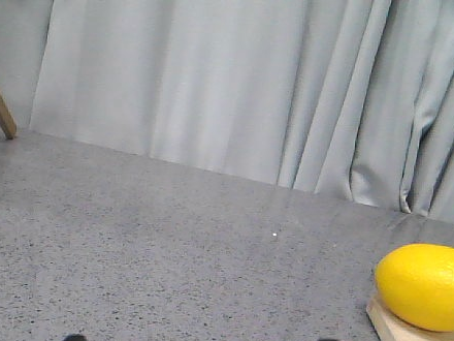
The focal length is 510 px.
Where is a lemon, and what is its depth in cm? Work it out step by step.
Position in the image: (434, 286)
Opposite edges: (435, 245), (435, 330)
Apparent size = 330 - 245 = 85 px
Real size ~ 6.5 cm
Depth = focal length * real size / apparent size = 510 * 6.5 / 85 = 39.0 cm
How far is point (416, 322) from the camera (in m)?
0.401
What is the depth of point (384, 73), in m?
0.708
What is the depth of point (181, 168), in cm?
75.4
